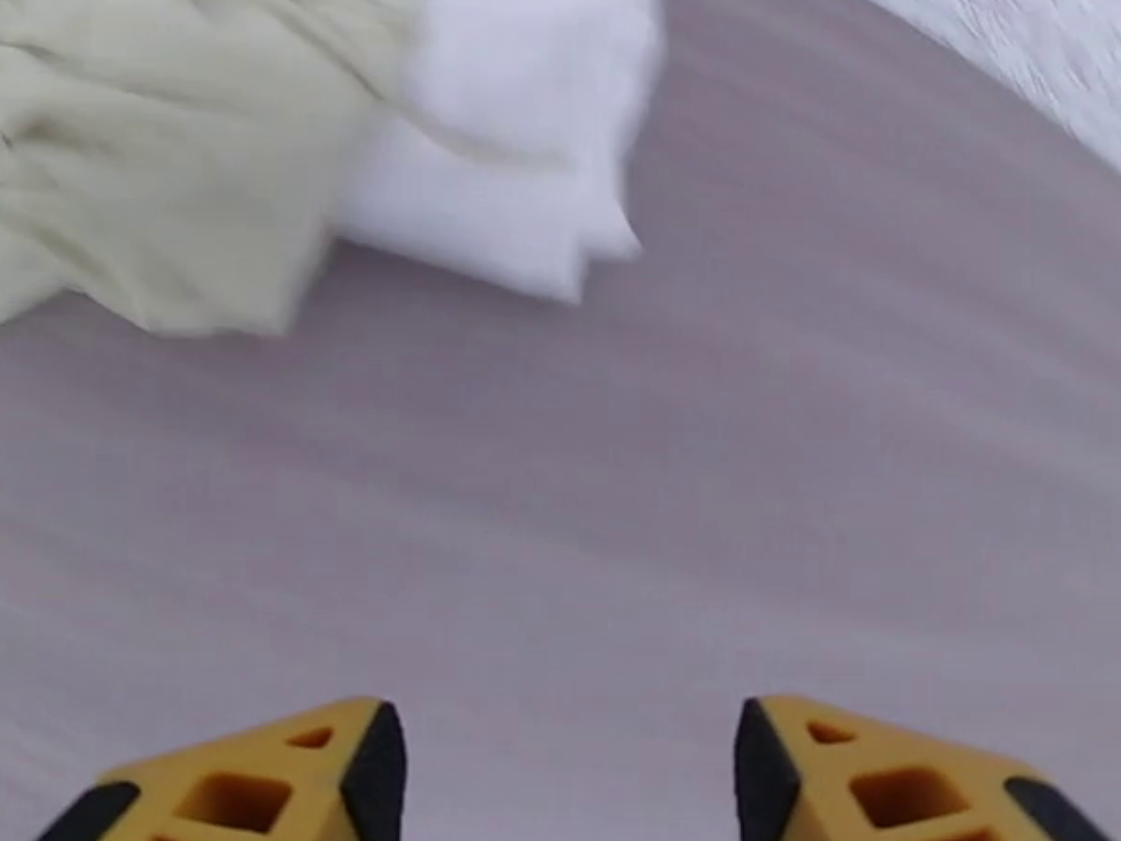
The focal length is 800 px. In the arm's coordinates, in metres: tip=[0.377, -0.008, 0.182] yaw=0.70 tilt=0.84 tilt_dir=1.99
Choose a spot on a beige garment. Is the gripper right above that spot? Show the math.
Beige garment: at (123, 87)
Spot straight below the gripper: (389, 668)
Offset right in the image ≈ -0.102 m
Offset up in the image ≈ 0.159 m
Image right, in the arm's axes = (cos(yaw), sin(yaw)) = (cos(0.70), sin(0.70)) = (0.765, 0.644)
Image up, in the arm's axes = (-sin(yaw), cos(yaw)) = (-0.644, 0.765)
Move = offset right * image right + offset up * image up = -0.102 * (0.765, 0.644) + 0.159 * (-0.644, 0.765) = (-0.180, 0.056) m
New position = tip + move = (0.377, -0.008) + (-0.180, 0.056) = (0.197, 0.048) m
Distance to move = sqrt((-0.180)^2 + 0.056^2) = 0.189 m
Lined up (within 0.02 m)? 0.189 >= 0.02, so no
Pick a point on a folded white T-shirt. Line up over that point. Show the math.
Folded white T-shirt: at (528, 87)
Spot straight below the gripper: (389, 668)
Offset right in the image ≈ 0.034 m
Offset up in the image ≈ 0.205 m
Image right, in the arm's axes = (cos(yaw), sin(yaw)) = (cos(0.70), sin(0.70)) = (0.765, 0.644)
Image up, in the arm's axes = (-sin(yaw), cos(yaw)) = (-0.644, 0.765)
Move = offset right * image right + offset up * image up = 0.034 * (0.765, 0.644) + 0.205 * (-0.644, 0.765) = (-0.106, 0.179) m
New position = tip + move = (0.377, -0.008) + (-0.106, 0.179) = (0.271, 0.171) m
Distance to move = sqrt((-0.106)^2 + 0.179^2) = 0.208 m
Lined up before moving (within 0.02 m)? 0.208 >= 0.02, so no
